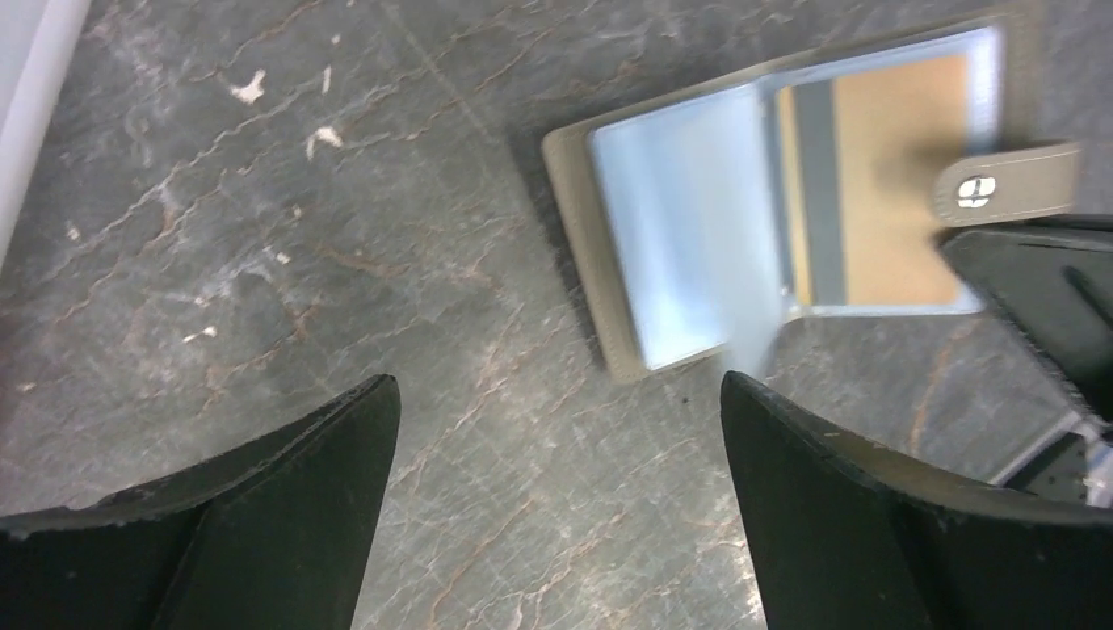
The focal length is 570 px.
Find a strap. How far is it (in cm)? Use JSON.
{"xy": [1013, 184], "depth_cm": 16.5}
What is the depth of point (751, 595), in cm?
30.3
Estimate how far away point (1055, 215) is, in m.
0.182
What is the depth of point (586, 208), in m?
0.208
